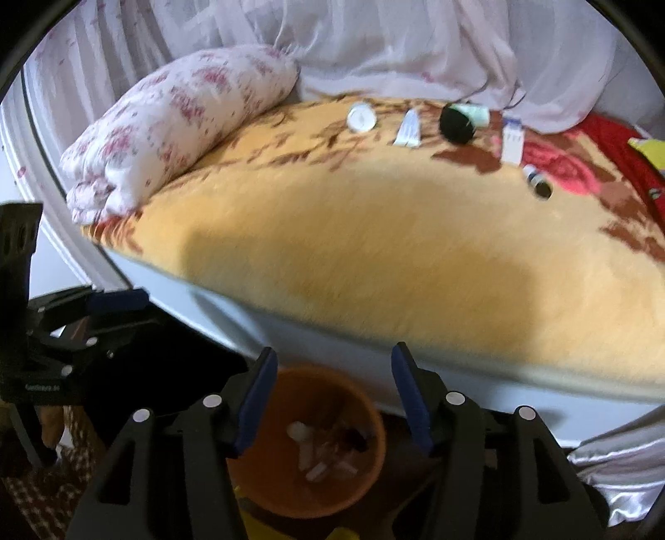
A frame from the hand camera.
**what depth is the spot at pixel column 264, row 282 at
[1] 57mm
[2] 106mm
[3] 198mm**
[3] 198mm

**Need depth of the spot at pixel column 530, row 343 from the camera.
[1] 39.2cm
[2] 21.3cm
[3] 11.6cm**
[3] 11.6cm

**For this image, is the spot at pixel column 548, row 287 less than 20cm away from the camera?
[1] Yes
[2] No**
[1] Yes

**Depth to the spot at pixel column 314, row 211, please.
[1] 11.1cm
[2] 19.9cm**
[2] 19.9cm

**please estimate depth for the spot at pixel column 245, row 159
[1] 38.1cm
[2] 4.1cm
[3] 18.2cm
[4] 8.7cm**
[1] 38.1cm

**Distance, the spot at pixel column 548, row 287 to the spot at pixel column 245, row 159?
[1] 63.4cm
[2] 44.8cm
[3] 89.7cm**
[2] 44.8cm

